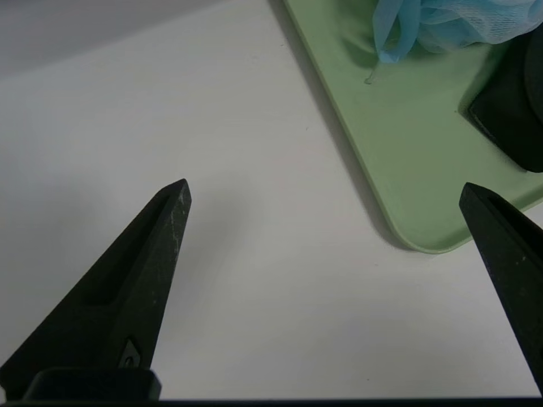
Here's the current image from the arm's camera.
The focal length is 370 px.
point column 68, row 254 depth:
23.2 centimeters
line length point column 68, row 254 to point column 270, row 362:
14.3 centimeters
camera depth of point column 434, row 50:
26.0 centimeters
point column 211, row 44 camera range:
25.4 centimeters
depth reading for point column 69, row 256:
23.2 centimeters
